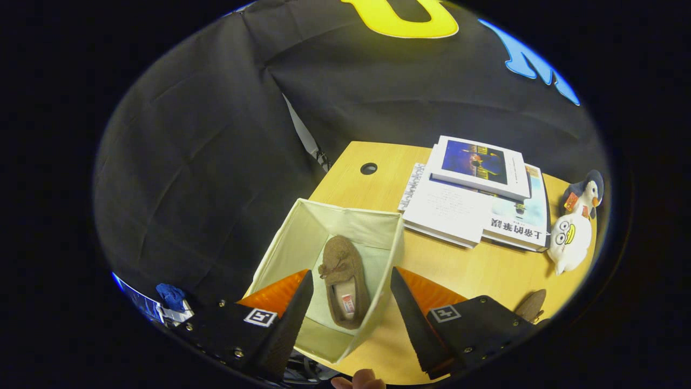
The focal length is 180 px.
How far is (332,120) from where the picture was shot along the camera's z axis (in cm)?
71.5

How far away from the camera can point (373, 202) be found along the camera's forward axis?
489 millimetres

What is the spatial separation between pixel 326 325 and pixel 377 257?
0.220m

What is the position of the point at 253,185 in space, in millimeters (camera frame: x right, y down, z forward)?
(-467, -88, 755)

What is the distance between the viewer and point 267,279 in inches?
10.25

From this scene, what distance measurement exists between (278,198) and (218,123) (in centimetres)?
54.2

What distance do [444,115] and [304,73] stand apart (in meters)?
0.581

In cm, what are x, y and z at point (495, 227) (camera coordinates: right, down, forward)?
(27.3, 5.6, 24.9)

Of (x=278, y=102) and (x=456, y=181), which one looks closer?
(x=456, y=181)

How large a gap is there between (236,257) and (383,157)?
35.05 inches

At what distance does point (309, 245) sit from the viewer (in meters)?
0.367

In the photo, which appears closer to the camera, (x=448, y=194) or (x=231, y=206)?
(x=448, y=194)

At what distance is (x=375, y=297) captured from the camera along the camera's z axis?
0.177m

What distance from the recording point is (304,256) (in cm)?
35.5

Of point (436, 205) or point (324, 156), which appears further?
point (324, 156)

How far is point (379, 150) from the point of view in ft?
2.091

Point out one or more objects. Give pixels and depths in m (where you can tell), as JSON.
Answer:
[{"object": "open storage box", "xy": [294, 245], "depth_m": 0.325}, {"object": "wooden counter", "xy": [469, 270], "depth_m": 0.281}, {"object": "white plush penguin", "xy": [571, 227]}]

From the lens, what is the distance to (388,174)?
0.540 metres
